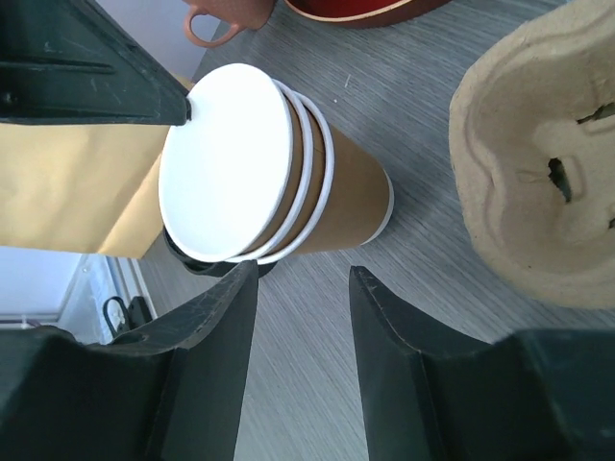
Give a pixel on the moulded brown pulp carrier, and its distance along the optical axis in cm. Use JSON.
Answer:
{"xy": [537, 163], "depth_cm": 15.8}

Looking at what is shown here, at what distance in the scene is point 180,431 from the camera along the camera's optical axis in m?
0.068

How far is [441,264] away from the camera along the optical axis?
0.734ft

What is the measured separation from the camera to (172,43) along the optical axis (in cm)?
48.1

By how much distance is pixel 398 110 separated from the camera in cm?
26.1

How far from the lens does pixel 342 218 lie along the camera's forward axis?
18.6 cm

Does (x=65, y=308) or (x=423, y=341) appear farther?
(x=65, y=308)

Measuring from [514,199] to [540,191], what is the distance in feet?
0.059

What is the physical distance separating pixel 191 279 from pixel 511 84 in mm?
350

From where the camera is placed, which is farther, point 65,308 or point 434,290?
point 65,308

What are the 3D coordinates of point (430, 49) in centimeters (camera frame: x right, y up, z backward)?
(8.2, 12.1, -25.1)

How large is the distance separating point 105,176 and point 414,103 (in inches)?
11.78

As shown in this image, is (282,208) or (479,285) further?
(479,285)

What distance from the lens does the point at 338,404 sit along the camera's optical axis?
0.257 metres

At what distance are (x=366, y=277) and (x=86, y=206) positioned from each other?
1.204ft

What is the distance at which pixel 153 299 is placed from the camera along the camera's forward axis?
0.458 metres

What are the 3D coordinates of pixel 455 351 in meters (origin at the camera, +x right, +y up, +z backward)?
(0.026, -0.022, -0.066)

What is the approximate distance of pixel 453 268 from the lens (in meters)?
0.219
